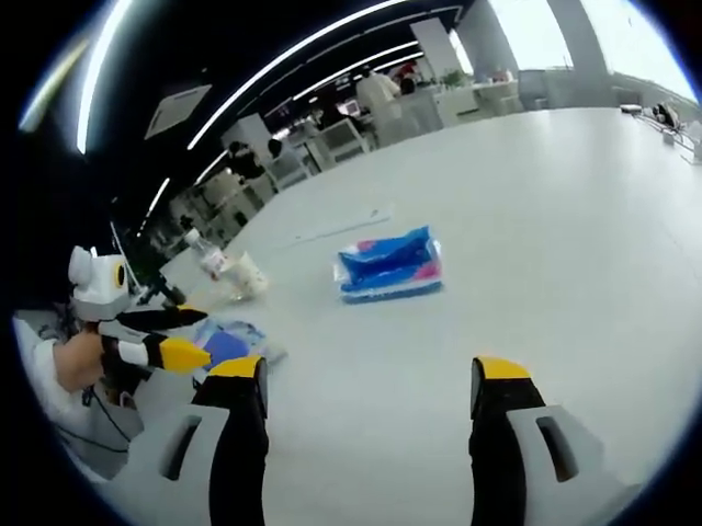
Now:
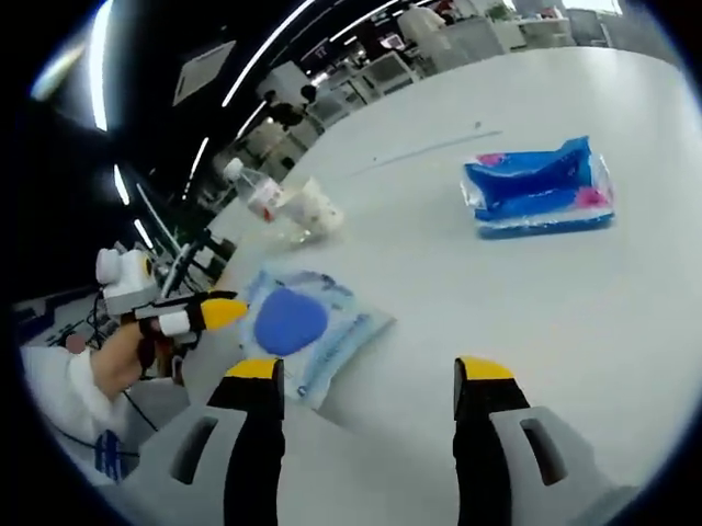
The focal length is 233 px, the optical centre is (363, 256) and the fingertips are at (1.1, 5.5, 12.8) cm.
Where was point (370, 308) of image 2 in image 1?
[273, 345]
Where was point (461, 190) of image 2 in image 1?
[334, 270]
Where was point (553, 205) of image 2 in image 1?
[398, 278]
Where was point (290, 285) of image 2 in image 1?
[227, 330]
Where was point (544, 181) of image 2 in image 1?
[394, 262]
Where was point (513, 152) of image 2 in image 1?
[381, 239]
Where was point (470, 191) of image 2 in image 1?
[339, 271]
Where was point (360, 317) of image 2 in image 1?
[266, 350]
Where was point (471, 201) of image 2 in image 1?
[339, 278]
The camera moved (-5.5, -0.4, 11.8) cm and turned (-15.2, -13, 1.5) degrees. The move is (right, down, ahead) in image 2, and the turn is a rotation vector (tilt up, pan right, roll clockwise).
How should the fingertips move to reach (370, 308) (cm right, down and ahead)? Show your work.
Same point in image 1: (273, 345)
Lens distortion: too large to triangulate
Depth ≈ 20.3 cm
Right of the camera = (x − centre x) × depth / focal length = (370 − 363) × 20.3 / 233 = 0.6 cm
Down from the camera = (y − centre y) × depth / focal length = (308 − 256) × 20.3 / 233 = 4.5 cm
From the fingertips = (right, down, depth) − fingertips = (0.6, 4.5, 20.3) − (1.1, 5.5, 12.8) = (-0.5, -1.0, 7.5) cm
Between the fingers? no
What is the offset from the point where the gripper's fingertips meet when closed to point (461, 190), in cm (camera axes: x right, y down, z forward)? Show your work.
Same point in image 1: (334, 270)
Lens distortion: too large to triangulate
Depth ≈ 22.9 cm
Right of the camera ≈ 10.5 cm
Down from the camera ≈ -7.2 cm
From the fingertips = (right, down, depth) − fingertips = (10.5, -7.2, 22.9) − (1.1, 5.5, 12.8) = (9.4, -12.7, 10.1) cm
Between the fingers? no
